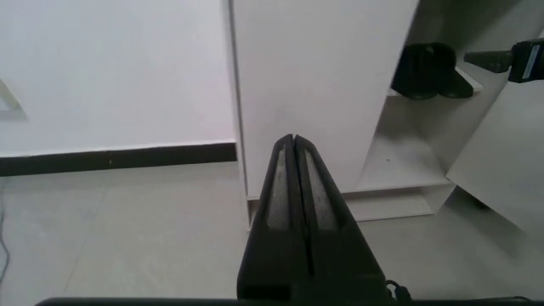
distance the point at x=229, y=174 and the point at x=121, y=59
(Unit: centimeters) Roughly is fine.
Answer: A straight line from the point at x=229, y=174 to the point at x=121, y=59 would be 33 centimeters long.
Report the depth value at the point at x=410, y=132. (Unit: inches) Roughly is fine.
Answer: The point at x=410, y=132 is at a depth of 25 inches.
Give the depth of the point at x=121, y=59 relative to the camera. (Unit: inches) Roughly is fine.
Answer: The estimated depth of the point at x=121, y=59 from the camera is 21 inches.
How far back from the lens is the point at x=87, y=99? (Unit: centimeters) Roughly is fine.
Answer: The estimated depth of the point at x=87, y=99 from the camera is 56 centimeters.
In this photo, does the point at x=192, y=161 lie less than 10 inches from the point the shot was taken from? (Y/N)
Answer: N
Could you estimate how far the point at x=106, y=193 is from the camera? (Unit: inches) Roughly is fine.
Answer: From the viewpoint of this photo, the point at x=106, y=193 is 25 inches away.
